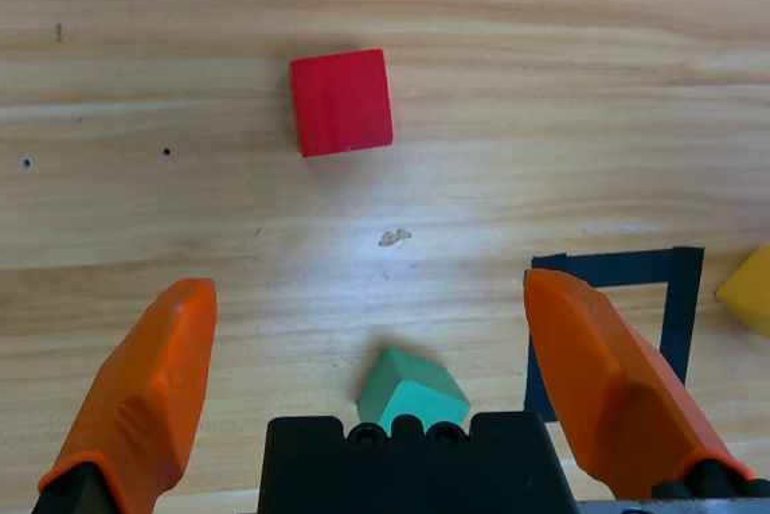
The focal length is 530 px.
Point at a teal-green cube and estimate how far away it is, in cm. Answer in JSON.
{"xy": [407, 384], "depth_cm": 25.8}
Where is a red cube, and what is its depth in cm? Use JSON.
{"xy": [341, 97], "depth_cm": 22.2}
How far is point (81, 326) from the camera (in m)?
0.28
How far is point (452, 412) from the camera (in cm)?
26.4
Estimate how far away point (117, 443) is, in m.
0.09
